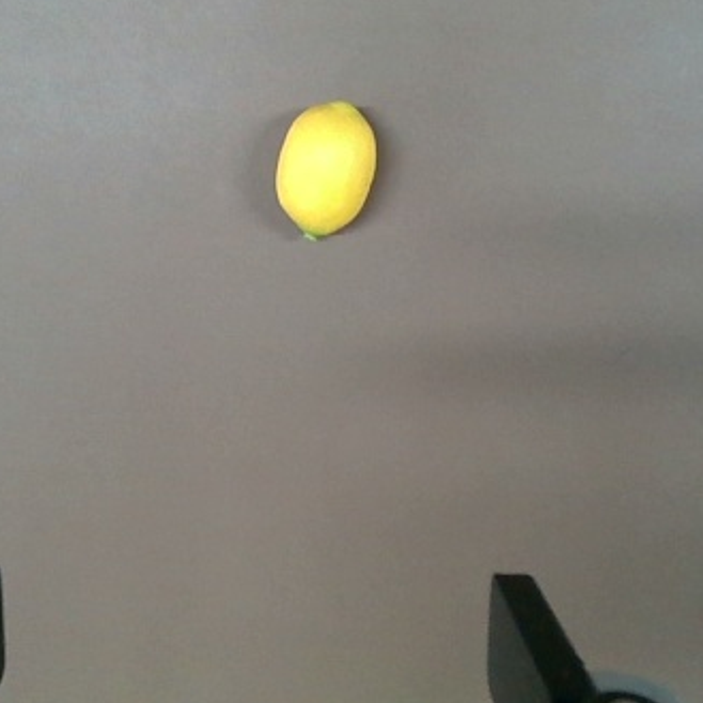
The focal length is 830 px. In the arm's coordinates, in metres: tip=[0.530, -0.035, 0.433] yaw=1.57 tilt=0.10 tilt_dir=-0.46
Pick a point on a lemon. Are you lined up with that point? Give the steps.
Lemon: pixel (327, 159)
Where the gripper would land: (311, 282)
Gap right in the picture ~ 0.014 m
Gap up in the picture ~ 0.086 m
Picture right, in the arm's axes = (cos(yaw), sin(yaw)) = (cos(1.57), sin(1.57)) = (0.001, 1.000)
Picture up, in the arm's axes = (-sin(yaw), cos(yaw)) = (-1.000, 0.001)
Move = gap right * picture right + gap up * picture up = 0.014 * (0.001, 1.000) + 0.086 * (-1.000, 0.001) = (-0.086, 0.014) m
Goal = tip + move = (0.530, -0.035) + (-0.086, 0.014) = (0.444, -0.021) m
Distance to move = sqrt((-0.086)**2 + 0.014**2) = 0.087 m
Lined up (within 0.02 m)? 0.087 >= 0.02, so no
